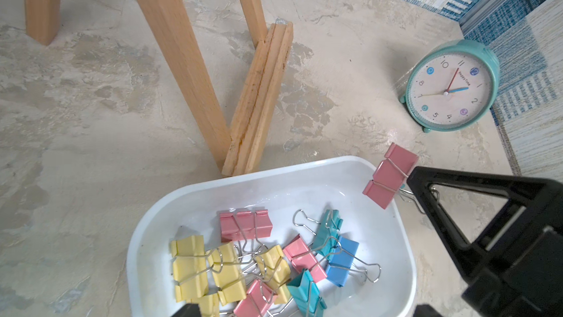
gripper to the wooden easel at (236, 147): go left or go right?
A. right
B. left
B
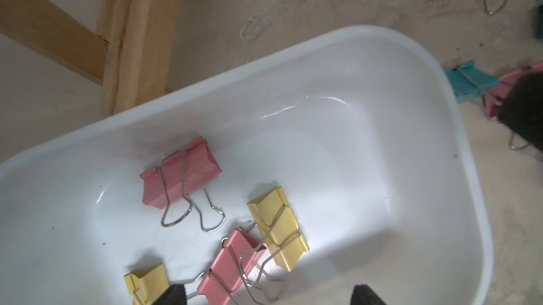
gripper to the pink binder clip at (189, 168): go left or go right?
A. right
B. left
B
